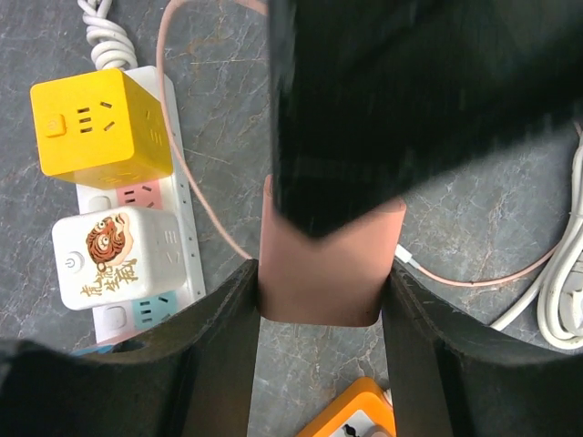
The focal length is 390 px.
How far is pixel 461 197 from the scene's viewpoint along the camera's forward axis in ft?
0.981

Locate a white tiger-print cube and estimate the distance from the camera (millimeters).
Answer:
(117, 257), 240 millimeters

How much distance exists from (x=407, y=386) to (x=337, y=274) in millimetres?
37

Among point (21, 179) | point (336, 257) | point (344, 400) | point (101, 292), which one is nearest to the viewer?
point (336, 257)

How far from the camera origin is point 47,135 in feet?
0.822

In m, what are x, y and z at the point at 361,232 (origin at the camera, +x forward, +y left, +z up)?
(0.116, -0.021, -0.004)

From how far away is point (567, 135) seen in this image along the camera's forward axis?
29.1 cm

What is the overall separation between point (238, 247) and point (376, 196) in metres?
0.261

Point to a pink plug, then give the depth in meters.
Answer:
(324, 273), 0.120 meters

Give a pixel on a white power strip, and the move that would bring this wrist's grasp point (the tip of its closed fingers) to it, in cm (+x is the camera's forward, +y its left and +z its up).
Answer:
(178, 196), offset (15.7, 9.6, 3.6)

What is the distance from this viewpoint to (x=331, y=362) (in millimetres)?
304

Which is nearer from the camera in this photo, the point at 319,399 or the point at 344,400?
the point at 344,400

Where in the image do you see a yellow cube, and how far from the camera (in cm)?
(98, 123), 24.9 cm

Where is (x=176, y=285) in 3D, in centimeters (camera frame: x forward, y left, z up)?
(27.7, 7.8, -4.6)

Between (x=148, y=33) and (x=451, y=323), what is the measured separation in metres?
0.358

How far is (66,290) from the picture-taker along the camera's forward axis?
0.244m

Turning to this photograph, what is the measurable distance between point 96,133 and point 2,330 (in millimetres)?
212

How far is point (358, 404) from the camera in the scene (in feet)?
0.882

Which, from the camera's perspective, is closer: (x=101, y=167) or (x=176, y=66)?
(x=101, y=167)

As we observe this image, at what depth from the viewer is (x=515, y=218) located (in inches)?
11.48

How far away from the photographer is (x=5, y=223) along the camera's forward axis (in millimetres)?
353
